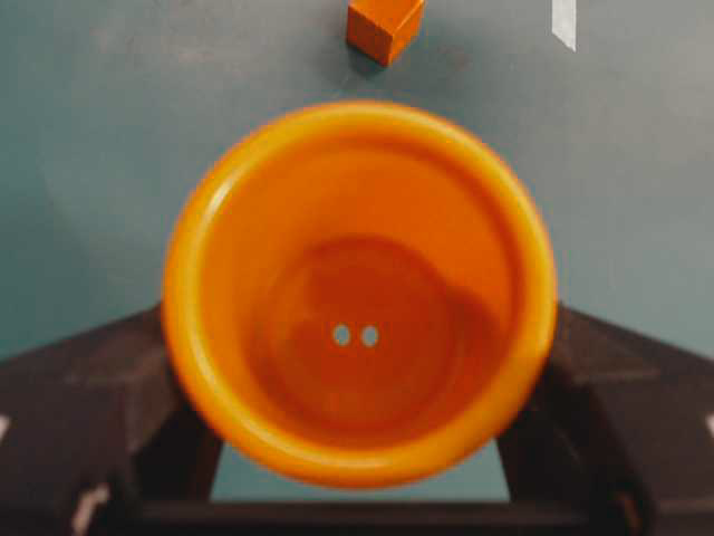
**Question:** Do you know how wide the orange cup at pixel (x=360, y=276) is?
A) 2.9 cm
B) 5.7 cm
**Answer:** B

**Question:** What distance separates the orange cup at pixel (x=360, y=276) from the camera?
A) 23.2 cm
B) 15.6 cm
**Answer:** B

